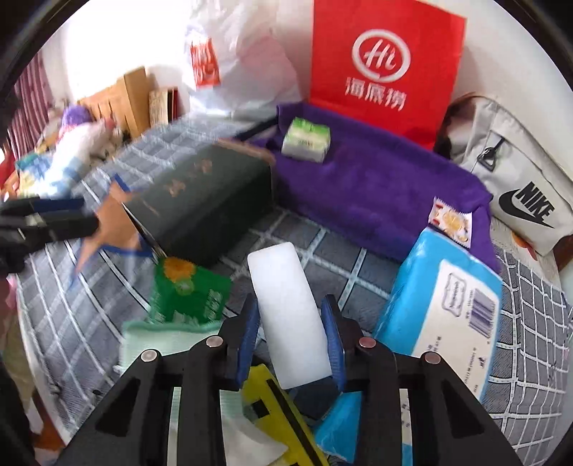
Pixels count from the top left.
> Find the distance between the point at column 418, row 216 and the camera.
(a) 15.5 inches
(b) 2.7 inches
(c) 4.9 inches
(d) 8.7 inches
d
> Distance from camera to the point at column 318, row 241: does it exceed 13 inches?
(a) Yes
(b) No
b
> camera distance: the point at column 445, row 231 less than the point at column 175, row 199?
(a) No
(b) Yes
a
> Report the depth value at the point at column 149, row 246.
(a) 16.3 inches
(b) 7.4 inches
b
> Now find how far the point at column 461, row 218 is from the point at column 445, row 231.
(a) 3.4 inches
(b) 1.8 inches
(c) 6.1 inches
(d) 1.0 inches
b
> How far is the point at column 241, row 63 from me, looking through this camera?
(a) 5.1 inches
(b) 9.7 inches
b
